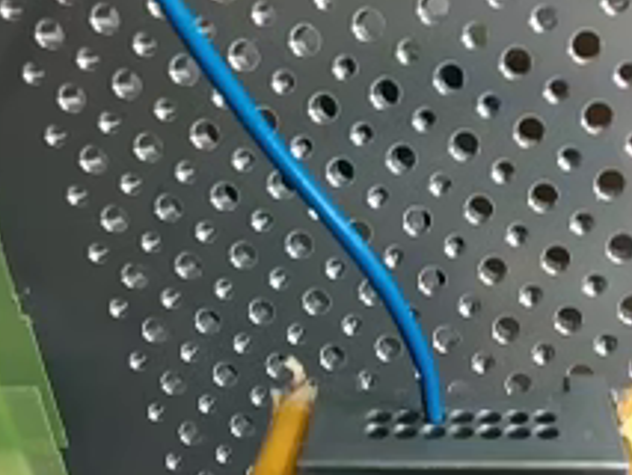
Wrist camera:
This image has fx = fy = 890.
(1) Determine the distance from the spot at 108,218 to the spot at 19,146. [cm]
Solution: 3.6 centimetres.
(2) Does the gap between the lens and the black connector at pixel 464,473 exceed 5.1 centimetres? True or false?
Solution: True.
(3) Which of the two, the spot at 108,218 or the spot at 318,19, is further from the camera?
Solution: The spot at 108,218.
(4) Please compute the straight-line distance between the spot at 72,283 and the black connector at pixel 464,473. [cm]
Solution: 24.3 centimetres.
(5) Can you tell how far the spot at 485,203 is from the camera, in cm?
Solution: 27.6 centimetres.
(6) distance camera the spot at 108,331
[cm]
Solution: 32.4 centimetres.
